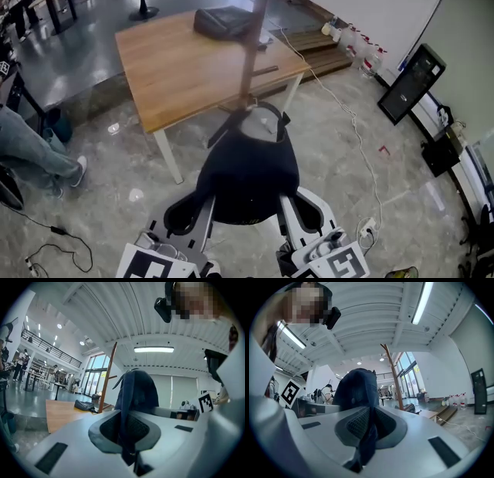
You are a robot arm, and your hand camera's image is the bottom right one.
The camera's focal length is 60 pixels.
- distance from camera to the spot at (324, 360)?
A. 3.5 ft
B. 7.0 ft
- B
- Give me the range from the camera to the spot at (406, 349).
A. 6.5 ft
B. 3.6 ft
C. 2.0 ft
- A
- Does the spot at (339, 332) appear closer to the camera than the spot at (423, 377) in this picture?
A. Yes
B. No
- A
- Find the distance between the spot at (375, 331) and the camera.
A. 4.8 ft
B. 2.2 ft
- A
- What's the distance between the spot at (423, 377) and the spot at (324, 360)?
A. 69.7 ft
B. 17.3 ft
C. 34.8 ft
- B
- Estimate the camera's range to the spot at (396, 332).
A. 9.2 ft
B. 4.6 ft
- B
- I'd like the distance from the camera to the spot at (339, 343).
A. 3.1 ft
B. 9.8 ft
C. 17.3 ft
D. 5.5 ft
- D
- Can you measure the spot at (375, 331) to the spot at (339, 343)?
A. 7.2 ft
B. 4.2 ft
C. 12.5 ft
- B
